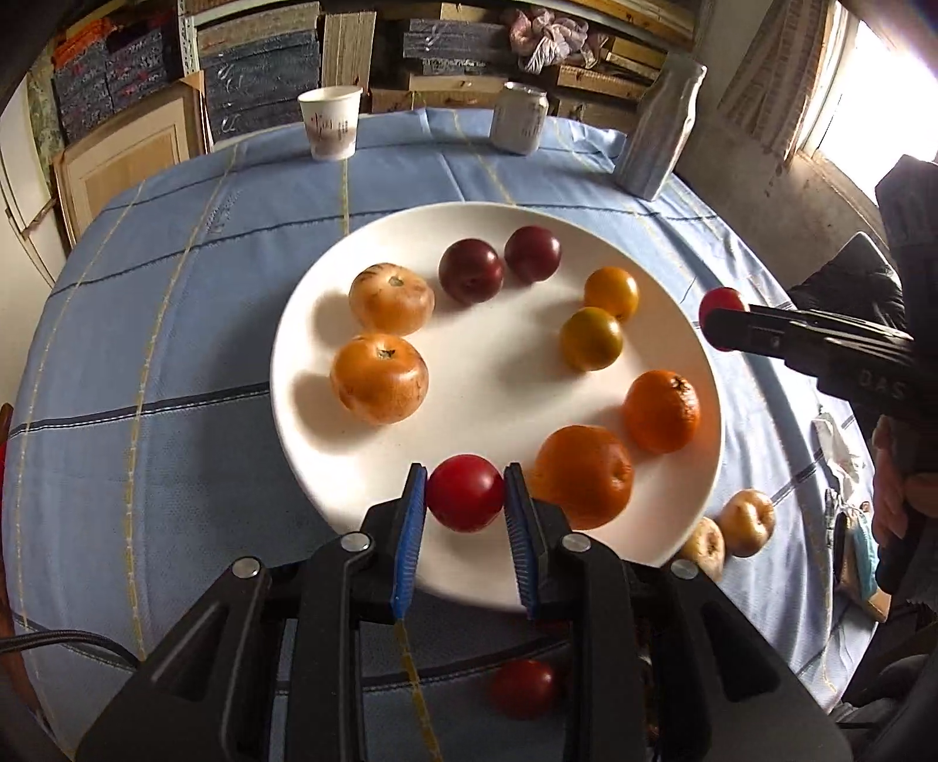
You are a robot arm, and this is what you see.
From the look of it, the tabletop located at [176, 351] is 0.188 metres from the camera.
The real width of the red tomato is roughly 0.027 metres.
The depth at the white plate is 0.186 metres.
